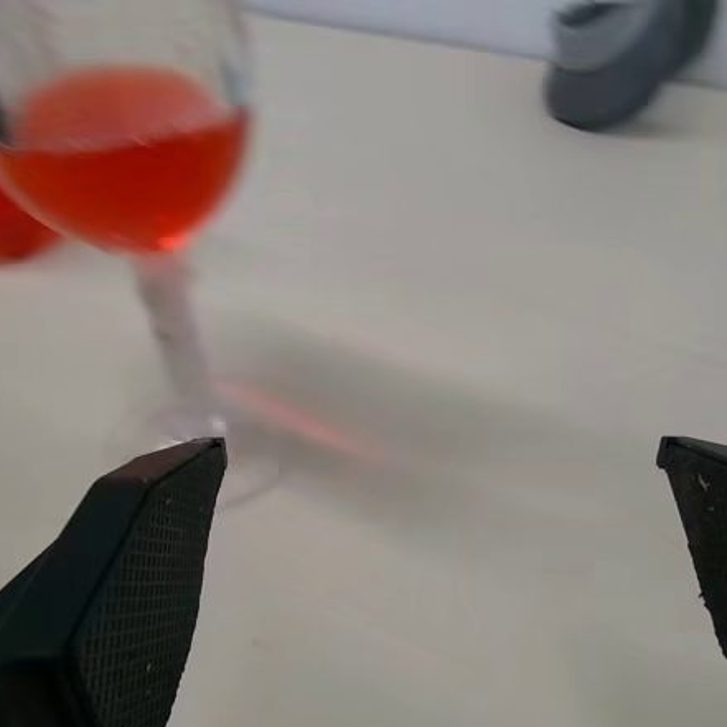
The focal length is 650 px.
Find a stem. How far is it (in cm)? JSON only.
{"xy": [162, 272], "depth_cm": 19.6}
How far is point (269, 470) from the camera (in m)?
0.225
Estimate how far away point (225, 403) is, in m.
0.250
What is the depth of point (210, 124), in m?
0.157
